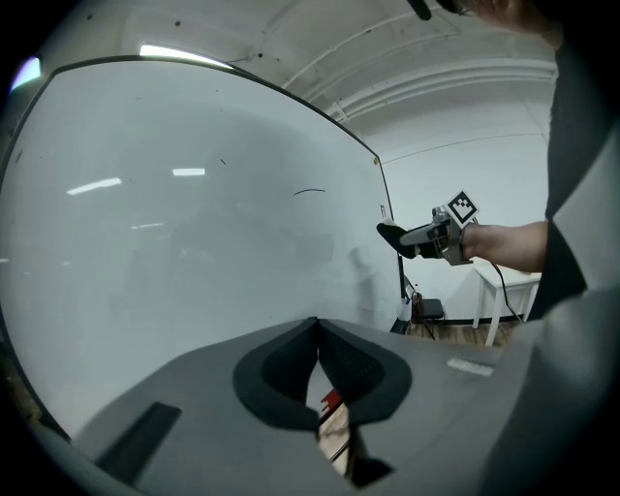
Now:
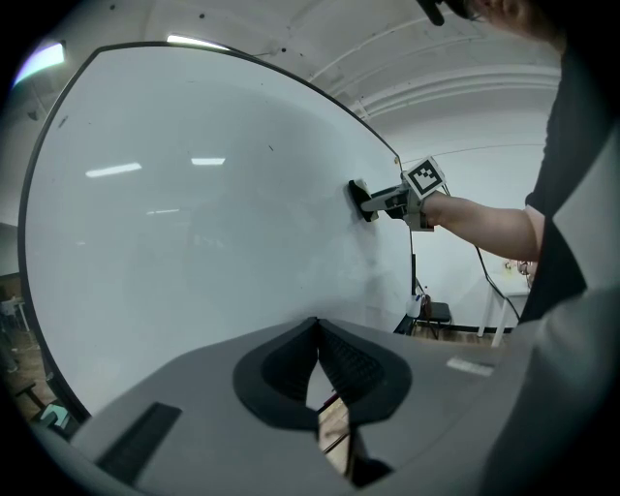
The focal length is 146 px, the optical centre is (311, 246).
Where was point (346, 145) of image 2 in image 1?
[317, 149]
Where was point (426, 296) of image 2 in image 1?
[417, 294]
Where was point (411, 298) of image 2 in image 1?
[401, 302]
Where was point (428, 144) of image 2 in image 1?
[407, 143]
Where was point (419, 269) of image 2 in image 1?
[408, 267]
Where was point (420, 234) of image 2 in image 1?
hidden
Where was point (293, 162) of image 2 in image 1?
[250, 174]
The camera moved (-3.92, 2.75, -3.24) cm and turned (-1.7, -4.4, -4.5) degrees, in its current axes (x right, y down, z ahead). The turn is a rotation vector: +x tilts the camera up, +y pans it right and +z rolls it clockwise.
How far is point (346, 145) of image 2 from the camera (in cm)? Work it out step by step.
Same point in image 1: (317, 149)
Lens distortion: too large to triangulate
Estimated depth ≈ 36.8 cm
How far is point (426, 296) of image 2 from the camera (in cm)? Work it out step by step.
Same point in image 1: (417, 294)
Lens distortion: too large to triangulate
Estimated depth ≈ 123.8 cm
